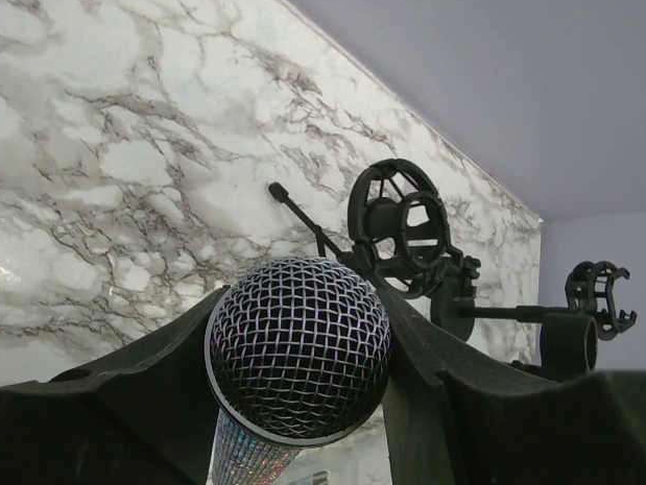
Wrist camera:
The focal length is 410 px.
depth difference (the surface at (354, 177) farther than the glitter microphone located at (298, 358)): 16.9 in
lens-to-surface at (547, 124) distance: 24.2 in
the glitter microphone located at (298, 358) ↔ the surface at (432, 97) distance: 23.1 in
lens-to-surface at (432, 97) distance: 23.8 in
